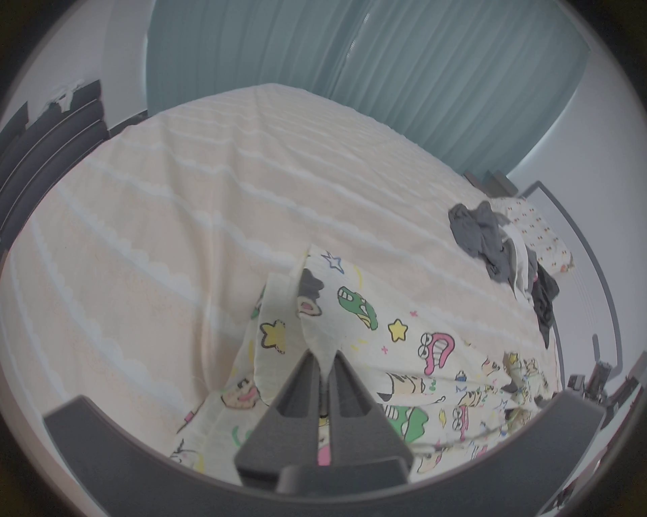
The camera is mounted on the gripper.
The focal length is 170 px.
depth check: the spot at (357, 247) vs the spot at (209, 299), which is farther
The spot at (357, 247).
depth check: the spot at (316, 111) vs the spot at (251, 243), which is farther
The spot at (316, 111).
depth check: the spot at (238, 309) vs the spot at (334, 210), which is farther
The spot at (334, 210).
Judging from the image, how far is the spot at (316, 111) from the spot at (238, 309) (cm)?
71.1 centimeters.
